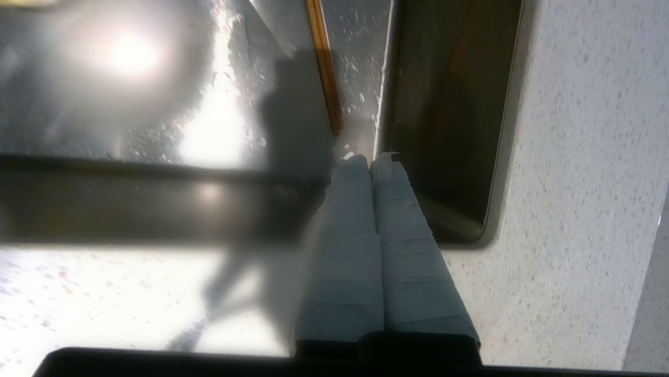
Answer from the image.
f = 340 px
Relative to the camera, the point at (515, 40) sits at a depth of 23.3 centimetres.
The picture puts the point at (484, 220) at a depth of 25.2 centimetres.
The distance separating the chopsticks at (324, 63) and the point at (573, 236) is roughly 30.8 centimetres.
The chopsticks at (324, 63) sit 40.3 centimetres from the camera.
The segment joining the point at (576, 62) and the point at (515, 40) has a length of 4.5 centimetres.
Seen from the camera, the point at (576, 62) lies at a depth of 23.1 centimetres.
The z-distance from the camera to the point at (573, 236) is 25.7 centimetres.
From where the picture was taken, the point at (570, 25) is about 22.5 centimetres away.
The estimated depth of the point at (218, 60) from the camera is 37.7 centimetres.
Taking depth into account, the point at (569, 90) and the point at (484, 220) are 10.8 centimetres apart.
